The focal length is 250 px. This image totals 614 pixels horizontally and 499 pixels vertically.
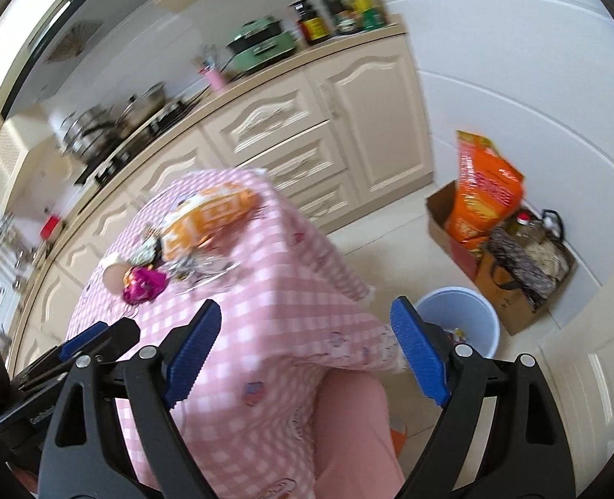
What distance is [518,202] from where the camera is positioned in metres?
0.548

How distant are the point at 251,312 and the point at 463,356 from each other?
16.0 centimetres

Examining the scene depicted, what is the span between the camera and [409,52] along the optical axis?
65.6cm

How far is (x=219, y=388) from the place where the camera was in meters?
0.160

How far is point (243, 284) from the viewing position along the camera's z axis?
21.7 cm

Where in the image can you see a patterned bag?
(523,260)

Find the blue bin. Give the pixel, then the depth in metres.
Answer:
(460, 320), 0.638 metres

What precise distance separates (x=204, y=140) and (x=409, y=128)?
2.642 ft

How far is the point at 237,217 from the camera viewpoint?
27.2 cm

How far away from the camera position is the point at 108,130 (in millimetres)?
839

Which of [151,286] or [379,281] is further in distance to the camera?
[379,281]

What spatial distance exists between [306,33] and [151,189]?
2.989ft

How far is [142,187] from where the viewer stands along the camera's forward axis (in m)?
0.808

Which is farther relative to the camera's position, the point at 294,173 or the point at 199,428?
the point at 294,173

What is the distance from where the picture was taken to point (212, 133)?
752mm

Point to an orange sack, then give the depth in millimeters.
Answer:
(482, 195), 649 millimeters

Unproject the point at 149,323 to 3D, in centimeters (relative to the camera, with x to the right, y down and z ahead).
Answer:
(-18.2, 8.9, 24.0)

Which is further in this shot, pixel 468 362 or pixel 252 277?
pixel 252 277

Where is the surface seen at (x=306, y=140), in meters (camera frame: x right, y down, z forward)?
(-0.001, -0.396, 0.852)

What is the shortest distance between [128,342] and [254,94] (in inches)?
31.89
